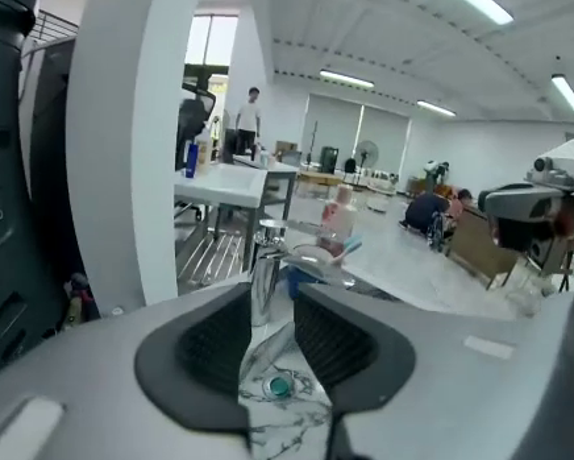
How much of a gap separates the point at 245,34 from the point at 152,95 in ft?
17.510

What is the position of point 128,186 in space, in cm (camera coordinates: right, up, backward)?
(-34.0, 8.2, -34.5)

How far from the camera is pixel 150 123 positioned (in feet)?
1.132

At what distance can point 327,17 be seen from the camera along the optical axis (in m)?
1.719

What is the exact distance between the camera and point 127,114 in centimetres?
27.9

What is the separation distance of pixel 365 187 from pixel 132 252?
602.3cm

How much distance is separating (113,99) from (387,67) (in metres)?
4.480

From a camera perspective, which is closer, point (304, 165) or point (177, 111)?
point (177, 111)

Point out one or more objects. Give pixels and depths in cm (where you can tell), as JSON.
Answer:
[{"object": "teal drain plug", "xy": [278, 386]}, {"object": "tap", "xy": [265, 277], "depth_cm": 27.9}]

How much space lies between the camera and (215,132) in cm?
442.1

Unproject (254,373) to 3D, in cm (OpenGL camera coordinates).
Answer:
(-5.0, -24.8, -31.2)

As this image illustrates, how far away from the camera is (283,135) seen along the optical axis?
4757 millimetres

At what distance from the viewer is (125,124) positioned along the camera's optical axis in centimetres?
28.8

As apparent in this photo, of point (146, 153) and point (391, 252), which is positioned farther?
point (391, 252)

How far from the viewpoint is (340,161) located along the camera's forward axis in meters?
5.308

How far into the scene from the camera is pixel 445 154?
16.211 ft

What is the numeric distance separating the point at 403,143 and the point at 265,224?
6486 mm
